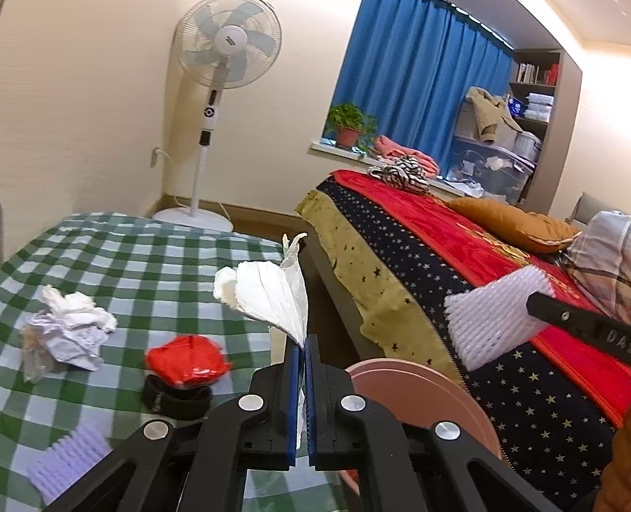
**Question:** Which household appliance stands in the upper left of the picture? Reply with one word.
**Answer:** Fan

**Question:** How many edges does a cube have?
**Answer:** A cube has twelve edges.

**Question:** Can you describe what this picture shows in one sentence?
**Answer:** A black gripper holds a piece of white crumpled material near a checked cloth strewn with litter, with a bin beside it and a bed in the background.

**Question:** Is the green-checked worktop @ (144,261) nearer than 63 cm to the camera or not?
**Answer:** Yes

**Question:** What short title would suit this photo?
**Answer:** Gripper tidying a bedroom

